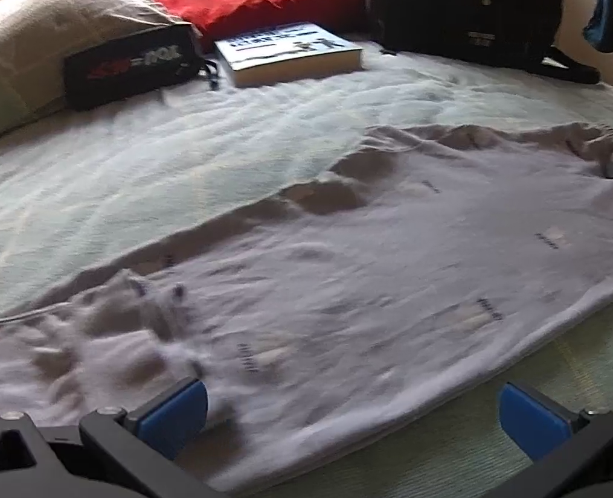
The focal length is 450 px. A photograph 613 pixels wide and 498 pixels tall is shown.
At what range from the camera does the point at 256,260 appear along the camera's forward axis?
257 mm

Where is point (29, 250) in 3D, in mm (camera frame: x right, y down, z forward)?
(-205, -2, 289)

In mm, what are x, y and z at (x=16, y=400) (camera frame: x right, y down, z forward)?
(-141, 68, 174)

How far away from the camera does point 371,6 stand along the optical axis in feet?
2.465

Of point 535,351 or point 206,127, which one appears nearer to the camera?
point 535,351

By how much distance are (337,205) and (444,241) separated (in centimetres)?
7.6

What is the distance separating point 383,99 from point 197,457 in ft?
1.395

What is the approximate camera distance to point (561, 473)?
62 millimetres

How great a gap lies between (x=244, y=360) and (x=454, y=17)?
0.700 m

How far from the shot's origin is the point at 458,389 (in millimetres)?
180

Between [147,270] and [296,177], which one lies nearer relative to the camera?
[147,270]

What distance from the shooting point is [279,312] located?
220 mm

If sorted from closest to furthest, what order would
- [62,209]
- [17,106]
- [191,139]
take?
[62,209] → [191,139] → [17,106]

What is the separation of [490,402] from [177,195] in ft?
0.838

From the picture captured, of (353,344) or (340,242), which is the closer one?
(353,344)

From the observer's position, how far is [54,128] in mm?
524

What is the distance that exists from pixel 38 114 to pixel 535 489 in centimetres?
71.4

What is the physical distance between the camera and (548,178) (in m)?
0.319

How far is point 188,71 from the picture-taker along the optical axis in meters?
0.613

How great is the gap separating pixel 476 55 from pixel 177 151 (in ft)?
1.771

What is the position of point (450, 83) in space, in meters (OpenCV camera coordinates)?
(0.186, -0.222, 0.550)

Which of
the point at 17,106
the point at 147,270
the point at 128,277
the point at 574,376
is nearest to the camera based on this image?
the point at 574,376

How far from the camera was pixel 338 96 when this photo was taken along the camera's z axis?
19.64 inches
